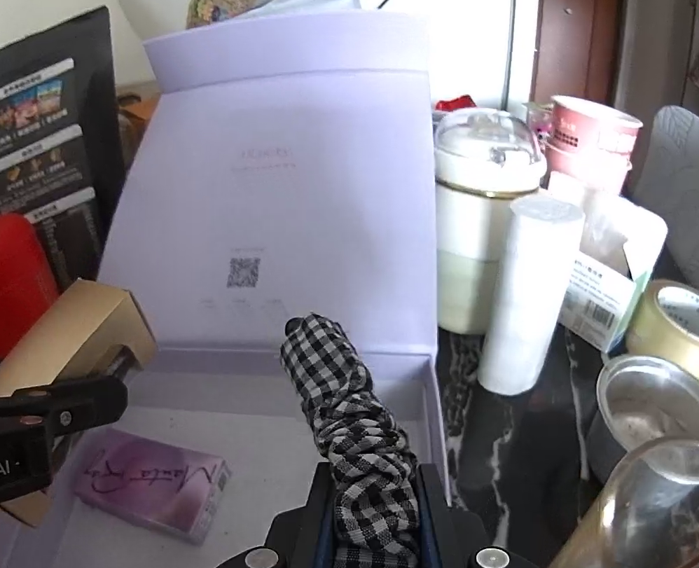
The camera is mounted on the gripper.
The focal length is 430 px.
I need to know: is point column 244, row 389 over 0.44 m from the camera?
Nope.
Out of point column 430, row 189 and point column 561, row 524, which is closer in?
Point column 561, row 524.
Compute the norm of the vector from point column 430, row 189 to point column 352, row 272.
0.073 m.
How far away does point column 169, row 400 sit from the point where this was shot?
0.260 m.
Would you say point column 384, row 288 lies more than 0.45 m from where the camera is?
Nope.
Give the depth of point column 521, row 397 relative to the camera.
0.272 m.
